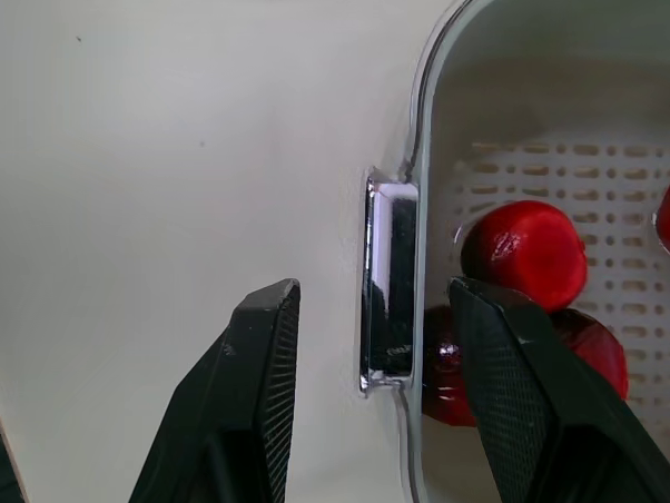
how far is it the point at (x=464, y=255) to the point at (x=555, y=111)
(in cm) roughly 6.3 centimeters
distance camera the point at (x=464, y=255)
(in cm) 13.6 centimeters or so.
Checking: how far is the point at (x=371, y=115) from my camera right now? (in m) 0.162 meters, roughly.
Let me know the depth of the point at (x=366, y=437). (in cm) 12.4 centimeters, roughly.
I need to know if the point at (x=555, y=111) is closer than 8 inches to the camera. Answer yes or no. Yes
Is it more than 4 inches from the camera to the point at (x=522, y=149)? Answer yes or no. Yes
